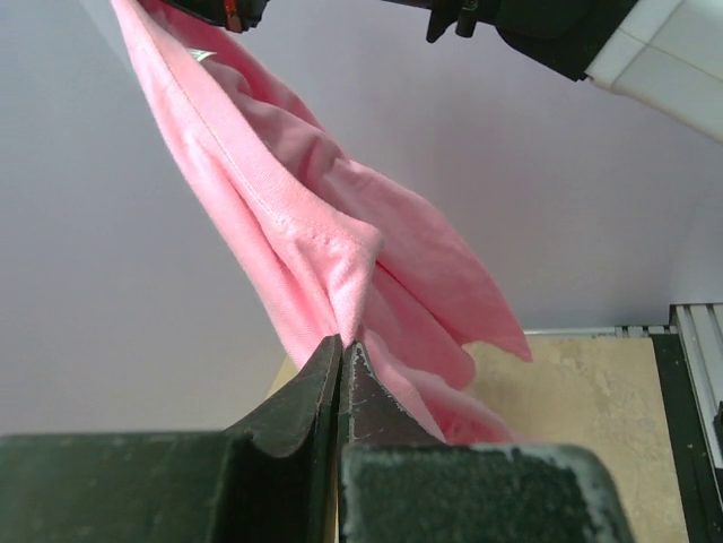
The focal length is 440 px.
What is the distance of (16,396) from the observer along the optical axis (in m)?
0.534

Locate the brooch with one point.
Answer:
[202,52]

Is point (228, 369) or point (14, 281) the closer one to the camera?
point (14, 281)

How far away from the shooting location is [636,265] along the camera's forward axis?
677 mm

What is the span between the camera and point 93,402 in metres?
0.612

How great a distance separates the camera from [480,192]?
0.673 m

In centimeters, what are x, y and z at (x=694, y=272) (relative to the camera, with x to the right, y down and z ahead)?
(49.0, -0.5, 65.6)

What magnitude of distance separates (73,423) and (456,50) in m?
0.700

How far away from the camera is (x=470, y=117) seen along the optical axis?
597mm

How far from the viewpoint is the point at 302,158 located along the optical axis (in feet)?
0.702

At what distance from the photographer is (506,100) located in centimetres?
56.8

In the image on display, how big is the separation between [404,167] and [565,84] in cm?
24.5

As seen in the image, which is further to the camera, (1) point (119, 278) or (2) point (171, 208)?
(2) point (171, 208)

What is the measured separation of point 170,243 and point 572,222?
2.136 feet

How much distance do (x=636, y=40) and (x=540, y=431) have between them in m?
0.578

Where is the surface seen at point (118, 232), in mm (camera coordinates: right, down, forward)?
(-386, -66, 672)

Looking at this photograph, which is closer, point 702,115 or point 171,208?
point 702,115

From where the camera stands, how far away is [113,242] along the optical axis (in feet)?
2.176
